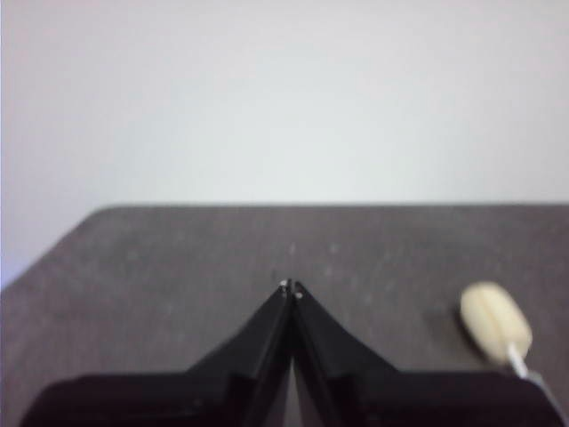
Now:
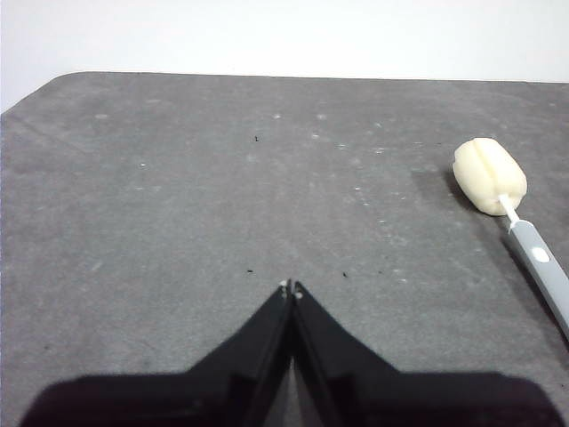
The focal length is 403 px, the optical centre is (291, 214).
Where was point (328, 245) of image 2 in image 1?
hidden
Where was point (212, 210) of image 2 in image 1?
hidden
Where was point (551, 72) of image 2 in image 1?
[549, 196]
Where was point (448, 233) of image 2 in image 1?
hidden
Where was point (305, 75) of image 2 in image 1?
[317, 203]
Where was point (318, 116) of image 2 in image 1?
[331, 248]
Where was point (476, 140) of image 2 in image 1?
[480, 285]
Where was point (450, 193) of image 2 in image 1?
[459, 338]
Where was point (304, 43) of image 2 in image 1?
[316, 177]
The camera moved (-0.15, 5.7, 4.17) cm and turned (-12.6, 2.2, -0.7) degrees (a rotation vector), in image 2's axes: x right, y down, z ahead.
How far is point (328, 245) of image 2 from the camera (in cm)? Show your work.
In image 1: hidden, so can't triangulate
Depth ≈ 33.8 cm
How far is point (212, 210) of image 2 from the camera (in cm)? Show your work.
In image 1: hidden, so can't triangulate
Depth ≈ 37.4 cm
